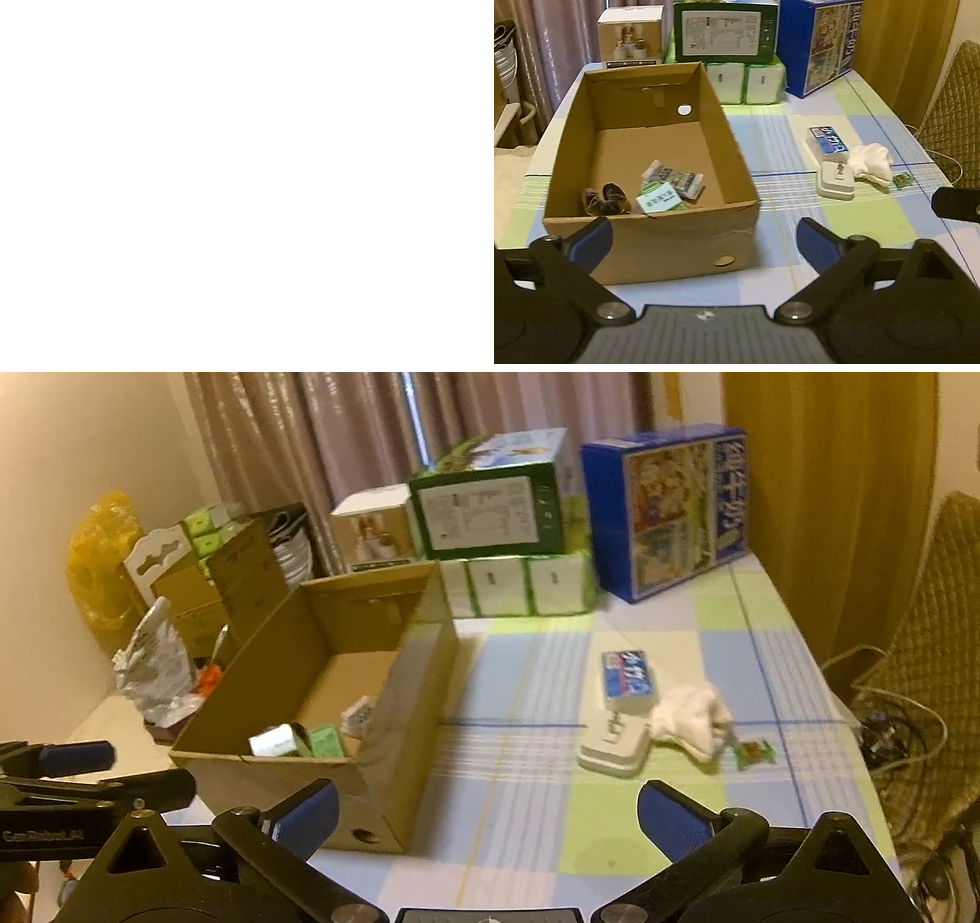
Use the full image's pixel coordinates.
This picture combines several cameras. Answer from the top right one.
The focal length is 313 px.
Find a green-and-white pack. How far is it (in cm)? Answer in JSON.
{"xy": [659, 200], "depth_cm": 30.0}
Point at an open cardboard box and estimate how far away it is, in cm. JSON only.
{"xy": [734, 218], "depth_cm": 29.4}
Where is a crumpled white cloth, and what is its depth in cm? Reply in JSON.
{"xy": [873, 162], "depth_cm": 46.7}
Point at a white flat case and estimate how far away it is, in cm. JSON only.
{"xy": [835, 179], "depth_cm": 46.2}
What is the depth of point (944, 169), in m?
0.85
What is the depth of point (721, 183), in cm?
46.3
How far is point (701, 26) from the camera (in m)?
0.57
